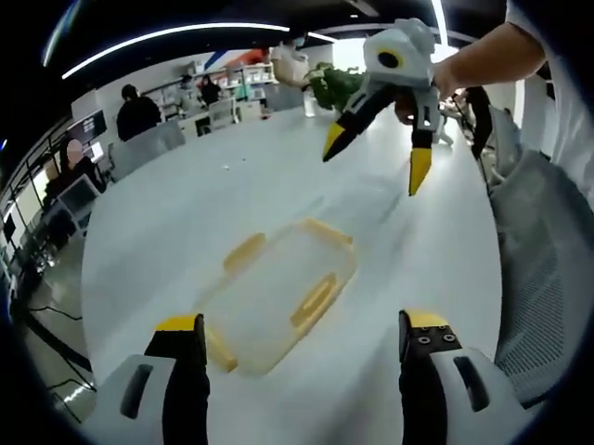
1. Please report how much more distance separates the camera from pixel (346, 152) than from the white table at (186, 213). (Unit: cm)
15.8 cm
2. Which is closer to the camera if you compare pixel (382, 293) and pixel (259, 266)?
Pixel (382, 293)
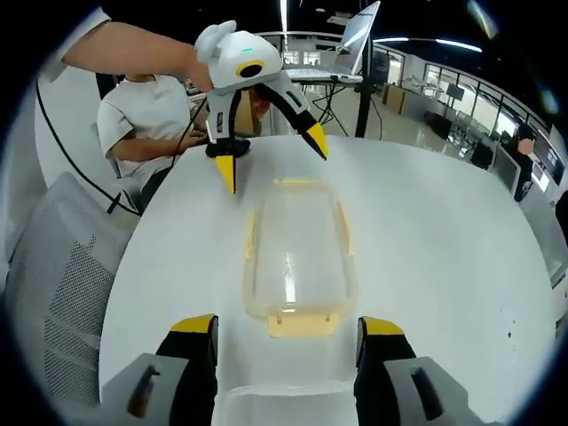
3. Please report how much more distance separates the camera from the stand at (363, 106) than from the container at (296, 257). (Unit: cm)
29.3 cm
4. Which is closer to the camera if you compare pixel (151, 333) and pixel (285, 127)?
Pixel (151, 333)
